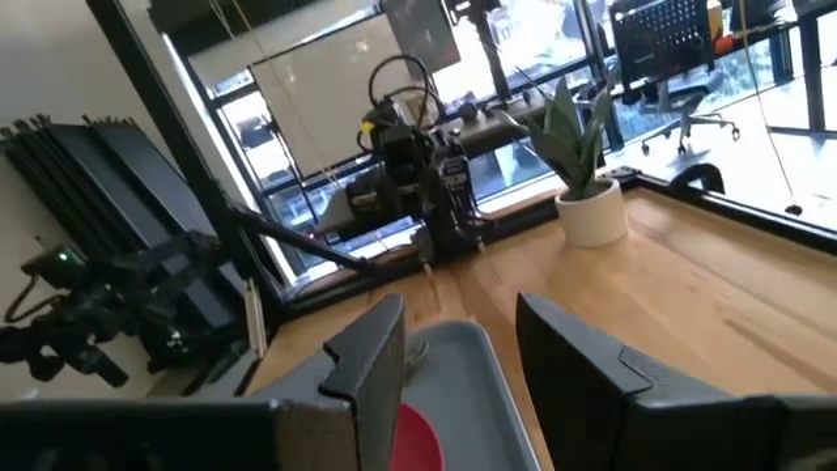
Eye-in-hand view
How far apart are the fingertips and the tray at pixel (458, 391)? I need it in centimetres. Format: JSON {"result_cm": 37.1}
